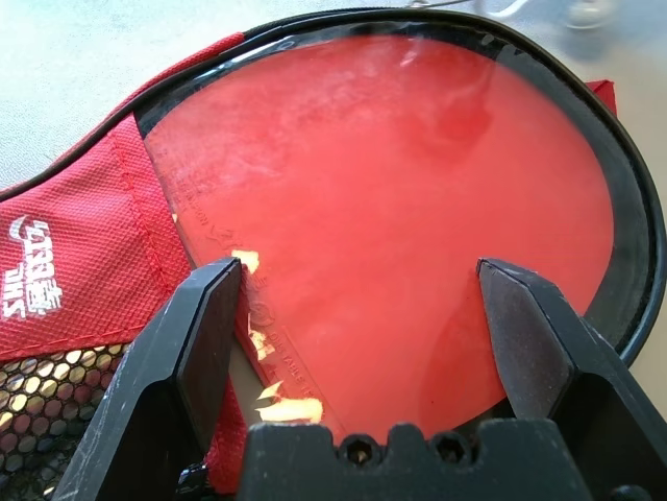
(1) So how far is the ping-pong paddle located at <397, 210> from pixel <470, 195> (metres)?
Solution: 0.028m.
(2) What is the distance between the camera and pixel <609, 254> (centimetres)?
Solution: 13.9cm.
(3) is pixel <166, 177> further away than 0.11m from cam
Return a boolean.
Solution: True
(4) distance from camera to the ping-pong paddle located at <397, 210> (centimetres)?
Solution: 14.2cm.
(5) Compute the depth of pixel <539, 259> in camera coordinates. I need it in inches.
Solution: 5.4in.
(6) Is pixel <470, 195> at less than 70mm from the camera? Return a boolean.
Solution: False
